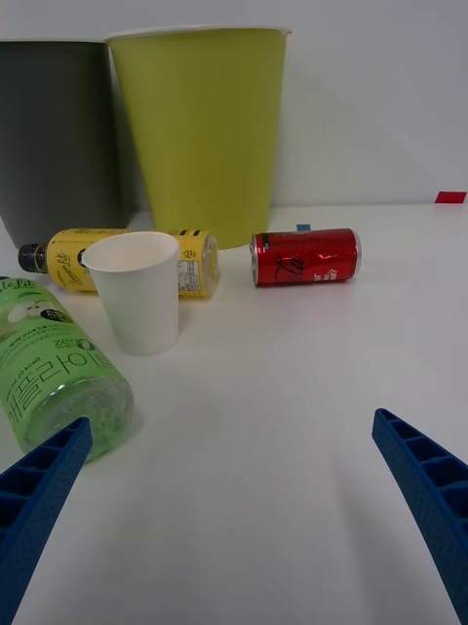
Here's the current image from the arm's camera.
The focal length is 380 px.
What's the depth of the surface at (139, 256) in this frame, in inches? Return JSON.

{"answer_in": 12.4}

What's the depth of the red can at (306, 257) in this frame, in inches? Return JSON.

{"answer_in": 14.6}

What's the depth of the surface at (296, 115) in this frame, in inches? Return JSON.

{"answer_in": 21.6}

